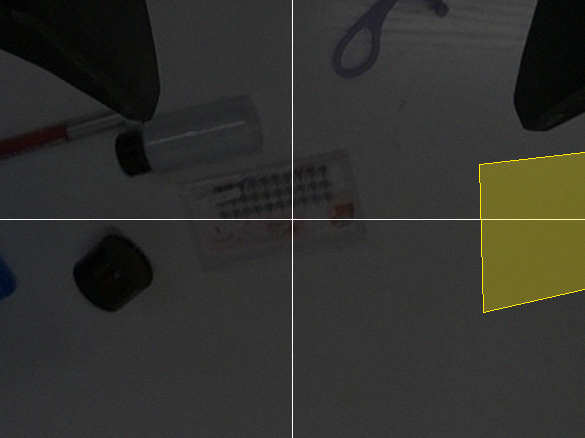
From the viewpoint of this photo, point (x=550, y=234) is 44.5 cm away.
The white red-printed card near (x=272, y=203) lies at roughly 45.9 cm from the camera.
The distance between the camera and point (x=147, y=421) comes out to 53.3 cm.
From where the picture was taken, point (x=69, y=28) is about 9.6 cm away.
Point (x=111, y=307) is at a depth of 45.9 cm.
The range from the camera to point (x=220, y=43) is 42.7 cm.
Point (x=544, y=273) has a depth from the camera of 45.5 cm.
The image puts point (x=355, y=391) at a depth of 50.3 cm.
